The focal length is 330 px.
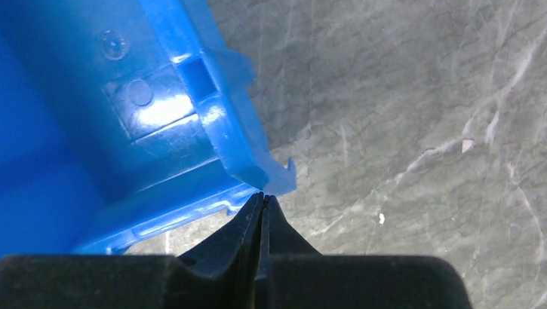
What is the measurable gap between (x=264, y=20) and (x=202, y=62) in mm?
114

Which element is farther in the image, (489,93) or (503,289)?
(503,289)

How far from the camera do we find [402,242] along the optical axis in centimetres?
23.6

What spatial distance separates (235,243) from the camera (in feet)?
0.286

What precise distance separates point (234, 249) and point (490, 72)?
202mm

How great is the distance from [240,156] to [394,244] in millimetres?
172

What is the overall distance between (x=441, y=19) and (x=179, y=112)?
17.2cm

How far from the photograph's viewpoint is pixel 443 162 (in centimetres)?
21.9

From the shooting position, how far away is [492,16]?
19.3cm

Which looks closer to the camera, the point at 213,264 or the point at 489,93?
the point at 213,264

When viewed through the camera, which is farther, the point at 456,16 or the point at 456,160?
the point at 456,160

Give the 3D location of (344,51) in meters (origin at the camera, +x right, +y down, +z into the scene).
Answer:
(0.044, -0.063, 0.203)

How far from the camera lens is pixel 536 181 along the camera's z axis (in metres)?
0.219

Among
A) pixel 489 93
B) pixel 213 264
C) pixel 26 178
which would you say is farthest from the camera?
pixel 489 93

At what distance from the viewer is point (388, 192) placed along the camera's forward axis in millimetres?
227

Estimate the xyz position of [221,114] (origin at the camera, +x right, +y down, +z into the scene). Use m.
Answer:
(-0.017, -0.013, 0.106)

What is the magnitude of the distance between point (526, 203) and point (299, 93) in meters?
0.176

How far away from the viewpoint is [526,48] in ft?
0.647

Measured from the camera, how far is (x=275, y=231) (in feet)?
0.316

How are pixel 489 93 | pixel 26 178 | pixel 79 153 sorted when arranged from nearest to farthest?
pixel 26 178 → pixel 489 93 → pixel 79 153

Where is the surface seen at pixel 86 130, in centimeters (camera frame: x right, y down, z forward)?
(-12.7, -1.6, 22.2)

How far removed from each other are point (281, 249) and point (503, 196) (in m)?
0.211

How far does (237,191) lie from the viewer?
170mm
